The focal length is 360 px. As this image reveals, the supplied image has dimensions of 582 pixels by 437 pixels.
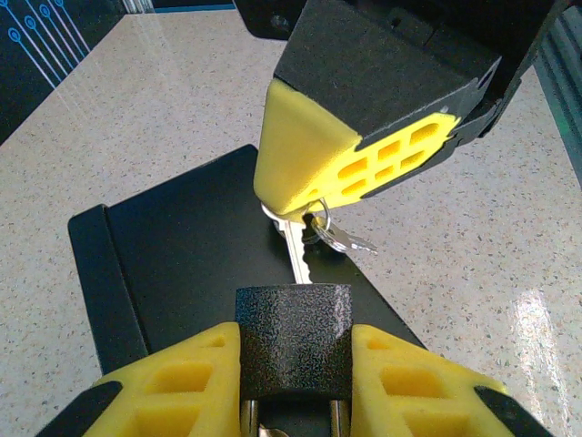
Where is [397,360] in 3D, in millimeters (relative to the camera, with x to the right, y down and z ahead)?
(22, 29, 72)

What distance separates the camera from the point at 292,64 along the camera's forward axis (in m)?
0.10

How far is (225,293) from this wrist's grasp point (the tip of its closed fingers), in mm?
37

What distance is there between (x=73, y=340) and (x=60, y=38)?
20.18 inches

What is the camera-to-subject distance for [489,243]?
0.31 metres

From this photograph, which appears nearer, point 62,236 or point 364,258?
point 364,258

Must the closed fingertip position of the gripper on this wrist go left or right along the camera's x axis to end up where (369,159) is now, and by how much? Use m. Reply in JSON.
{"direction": "right", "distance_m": 0.022}

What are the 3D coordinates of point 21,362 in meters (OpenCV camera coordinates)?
(-0.227, 0.122, 0.295)

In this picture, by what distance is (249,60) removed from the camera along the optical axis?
0.55m

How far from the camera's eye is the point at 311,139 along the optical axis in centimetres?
10.1

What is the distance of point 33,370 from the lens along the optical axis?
290mm

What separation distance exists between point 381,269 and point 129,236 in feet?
0.74

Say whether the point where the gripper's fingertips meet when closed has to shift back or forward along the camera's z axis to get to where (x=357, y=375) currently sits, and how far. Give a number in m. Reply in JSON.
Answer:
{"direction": "back", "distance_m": 0.026}

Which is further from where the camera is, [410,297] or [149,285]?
[410,297]

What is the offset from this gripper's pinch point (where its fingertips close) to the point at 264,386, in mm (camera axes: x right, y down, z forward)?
(-7, 4, -12)

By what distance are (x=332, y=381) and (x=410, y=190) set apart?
0.30 meters

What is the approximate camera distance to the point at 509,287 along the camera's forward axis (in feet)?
0.94

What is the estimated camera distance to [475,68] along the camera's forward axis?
96 mm

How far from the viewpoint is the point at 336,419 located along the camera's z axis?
7.9cm

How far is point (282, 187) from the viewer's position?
0.11 m

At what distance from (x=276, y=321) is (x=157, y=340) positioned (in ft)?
0.15

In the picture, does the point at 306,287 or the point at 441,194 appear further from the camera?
the point at 441,194

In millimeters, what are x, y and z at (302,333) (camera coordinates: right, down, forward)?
(3, 28, 85)

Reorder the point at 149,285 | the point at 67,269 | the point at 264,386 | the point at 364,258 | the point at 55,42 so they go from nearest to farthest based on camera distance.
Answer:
the point at 264,386
the point at 149,285
the point at 364,258
the point at 67,269
the point at 55,42

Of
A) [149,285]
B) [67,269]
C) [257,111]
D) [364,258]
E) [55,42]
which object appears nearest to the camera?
[149,285]

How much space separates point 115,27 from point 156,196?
0.69 metres

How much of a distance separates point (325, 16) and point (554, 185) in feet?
1.12
